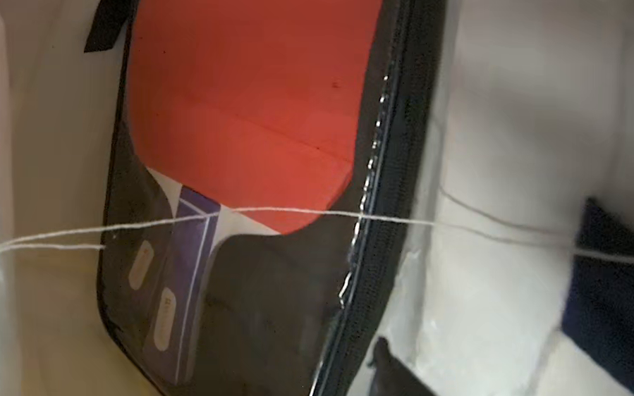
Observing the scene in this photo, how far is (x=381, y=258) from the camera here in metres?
0.203

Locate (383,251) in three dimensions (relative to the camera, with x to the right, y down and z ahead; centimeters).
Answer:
(2.3, 1.8, 20.2)

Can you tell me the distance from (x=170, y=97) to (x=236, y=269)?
0.275 feet

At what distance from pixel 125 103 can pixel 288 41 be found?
0.355 feet

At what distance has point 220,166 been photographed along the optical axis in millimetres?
214

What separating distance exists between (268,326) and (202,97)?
9.9 centimetres

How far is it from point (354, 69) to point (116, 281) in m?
0.173

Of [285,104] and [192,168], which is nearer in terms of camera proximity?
[285,104]

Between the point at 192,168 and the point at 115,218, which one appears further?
the point at 115,218

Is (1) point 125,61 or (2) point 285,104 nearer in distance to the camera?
(2) point 285,104

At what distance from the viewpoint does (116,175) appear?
25.3cm

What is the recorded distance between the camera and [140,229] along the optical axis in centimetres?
24.5

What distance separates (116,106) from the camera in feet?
0.821

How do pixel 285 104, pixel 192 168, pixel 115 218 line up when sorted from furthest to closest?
pixel 115 218 → pixel 192 168 → pixel 285 104

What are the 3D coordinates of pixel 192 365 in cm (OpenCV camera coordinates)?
(-6.1, 7.5, 23.5)

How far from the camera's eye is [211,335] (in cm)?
22.9

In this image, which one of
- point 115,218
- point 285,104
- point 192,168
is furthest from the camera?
point 115,218

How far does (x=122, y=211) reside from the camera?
9.91 inches

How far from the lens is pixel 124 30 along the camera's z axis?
23.8 centimetres

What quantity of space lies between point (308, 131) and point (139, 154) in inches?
4.00

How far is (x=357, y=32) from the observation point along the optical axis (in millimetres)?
177

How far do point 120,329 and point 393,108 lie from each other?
0.606 ft

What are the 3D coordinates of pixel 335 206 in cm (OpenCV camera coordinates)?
(0.5, 0.2, 19.2)
